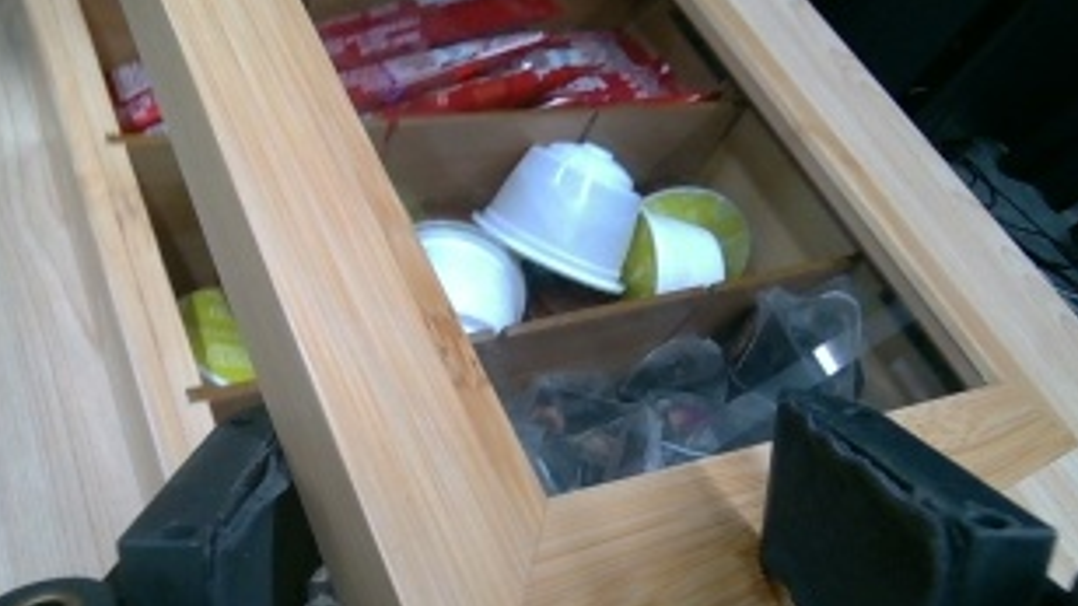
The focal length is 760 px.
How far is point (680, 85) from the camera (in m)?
0.288
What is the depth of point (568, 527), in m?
0.091
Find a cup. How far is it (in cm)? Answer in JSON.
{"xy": [561, 211], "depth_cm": 21.8}
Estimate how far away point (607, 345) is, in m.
0.207
